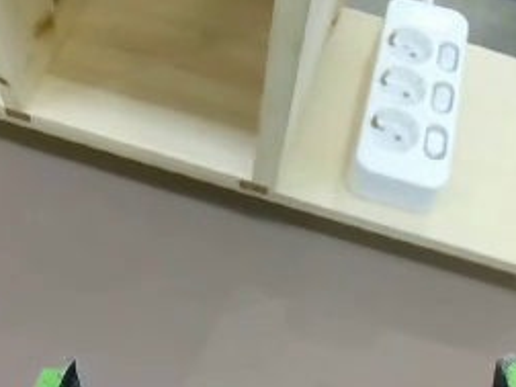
Prompt: Am I right that the white power strip is wider than 1.3 inches? Write 1 for yes and 0 for no.
Response: 1

